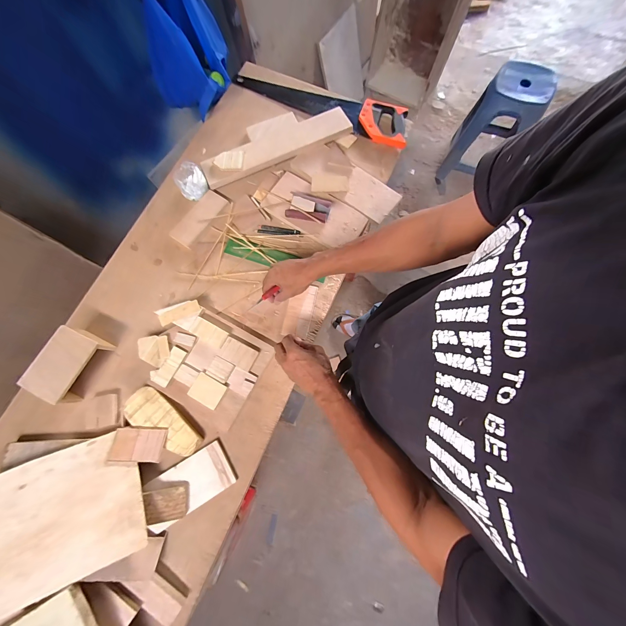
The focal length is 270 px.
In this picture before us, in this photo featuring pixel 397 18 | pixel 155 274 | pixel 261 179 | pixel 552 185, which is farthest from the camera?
pixel 397 18

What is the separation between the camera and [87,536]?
453 millimetres

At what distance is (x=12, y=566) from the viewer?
43.2 centimetres

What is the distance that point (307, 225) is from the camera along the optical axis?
64.9cm

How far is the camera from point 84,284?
80.3 centimetres

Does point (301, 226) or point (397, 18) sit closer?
point (301, 226)

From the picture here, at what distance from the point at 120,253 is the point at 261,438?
21.28 inches

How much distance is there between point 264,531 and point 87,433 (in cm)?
95.7

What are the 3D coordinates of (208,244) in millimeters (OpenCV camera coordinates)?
(-252, -165, 651)

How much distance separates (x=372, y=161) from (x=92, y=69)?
0.757 metres

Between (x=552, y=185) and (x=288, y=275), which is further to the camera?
(x=288, y=275)

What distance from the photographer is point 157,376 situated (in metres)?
0.550

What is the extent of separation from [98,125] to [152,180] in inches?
8.08

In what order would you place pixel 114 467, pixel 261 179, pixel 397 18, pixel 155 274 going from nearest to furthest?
1. pixel 114 467
2. pixel 155 274
3. pixel 261 179
4. pixel 397 18

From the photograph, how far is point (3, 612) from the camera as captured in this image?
0.411 m

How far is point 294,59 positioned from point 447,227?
145.6 centimetres

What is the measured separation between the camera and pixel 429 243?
1.293 ft

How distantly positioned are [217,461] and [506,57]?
2.916 meters

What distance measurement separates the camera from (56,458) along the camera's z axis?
0.504m

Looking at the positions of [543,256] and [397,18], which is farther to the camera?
[397,18]

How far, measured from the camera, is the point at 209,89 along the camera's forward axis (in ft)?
2.243

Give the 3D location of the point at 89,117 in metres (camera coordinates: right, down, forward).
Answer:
(-0.620, -0.542, 0.748)

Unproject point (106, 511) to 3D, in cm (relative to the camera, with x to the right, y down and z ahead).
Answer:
(-36.1, 34.9, 47.3)
